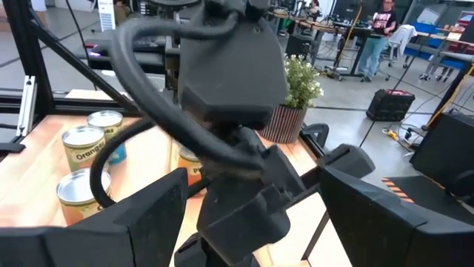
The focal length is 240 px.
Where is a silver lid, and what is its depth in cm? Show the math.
Location: (107, 118)
Edges: (87, 119), (122, 119)
Size in pixels = 122 - 87 = 35 px
Real size ~ 6.7 cm
Depth = focal length * real size / size in pixels = 240 * 6.7 / 35 = 45.9 cm
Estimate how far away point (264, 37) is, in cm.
14.6
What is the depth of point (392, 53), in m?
4.929
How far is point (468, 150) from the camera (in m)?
1.841
